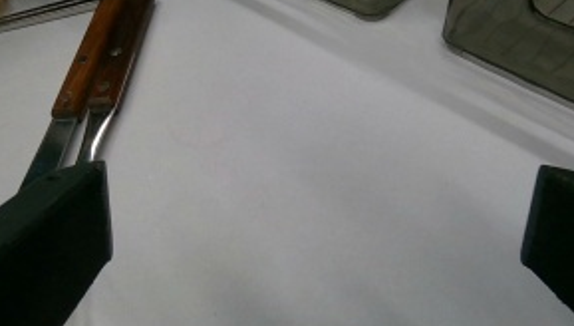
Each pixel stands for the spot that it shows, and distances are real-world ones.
The point at [4, 311] to the point at [354, 140], how far?
Answer: 13.8 cm
Give the depth of the point at [151, 279] relative to the camera.
Answer: 15.2 cm
What is the distance between the point at [342, 68] and the point at [298, 106], measured point to point?
Answer: 3.1 cm
Which one is more in the foreground, the point at [189, 259] or the point at [4, 311]?
Answer: The point at [4, 311]
Find the distance between the point at [104, 20] and the camera.
Answer: 23.8 cm
I'm wondering how far the point at [104, 20] is from the point at [189, 259].
Answer: 15.8 cm
From the camera's point of view, which is nearer: the point at [342, 68] or the point at [354, 140]?
Answer: The point at [354, 140]
how far away is the point at [298, 106] from the camera in this shot
Answer: 19.3 cm
